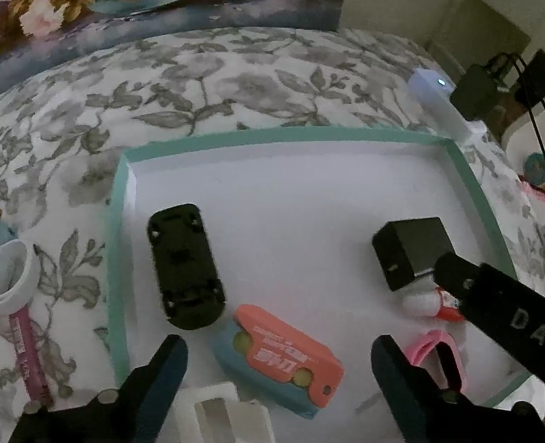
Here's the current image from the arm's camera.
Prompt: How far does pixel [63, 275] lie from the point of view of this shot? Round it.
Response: Approx. 16 centimeters

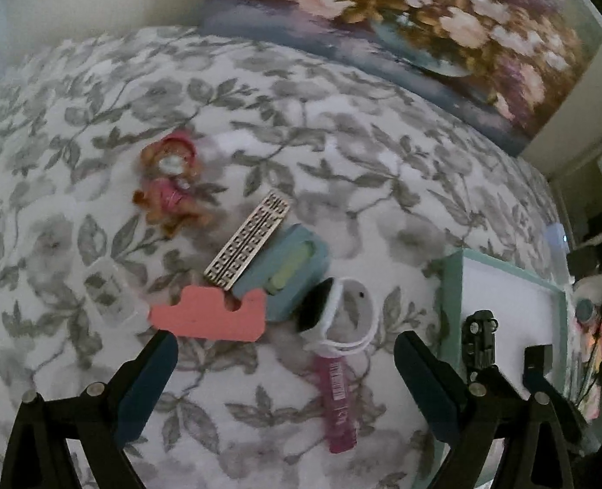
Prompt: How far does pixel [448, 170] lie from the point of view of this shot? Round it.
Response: Approx. 29 centimeters

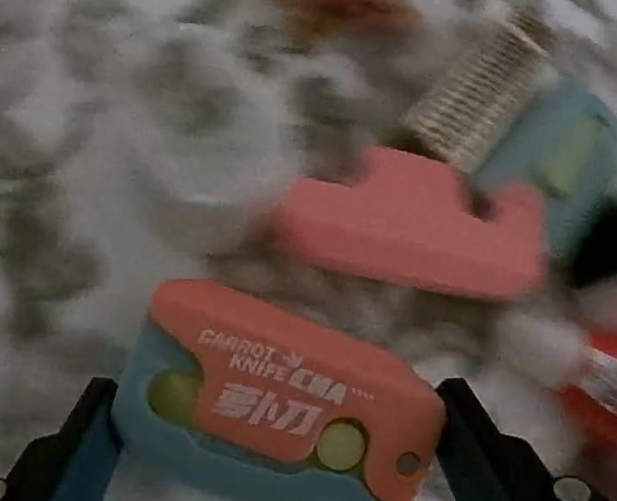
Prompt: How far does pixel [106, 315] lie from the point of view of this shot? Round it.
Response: Approx. 13 centimeters

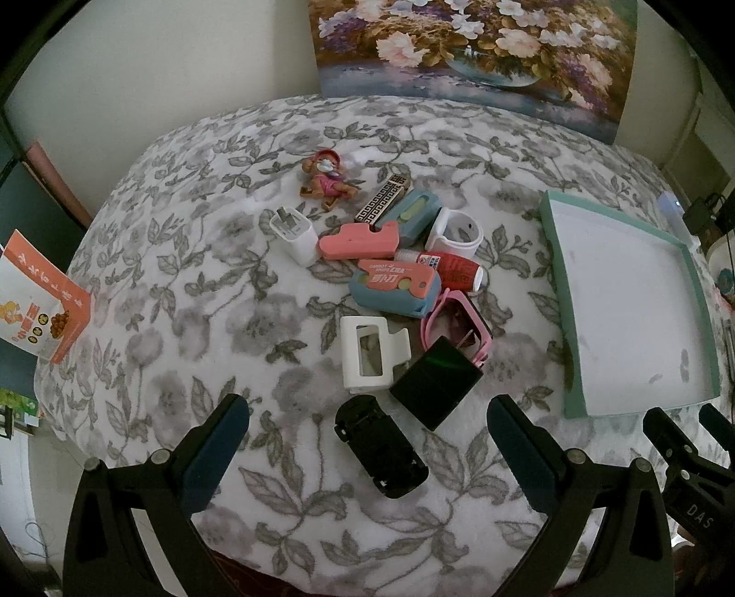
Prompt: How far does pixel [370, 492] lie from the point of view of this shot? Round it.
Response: Approx. 17 centimeters

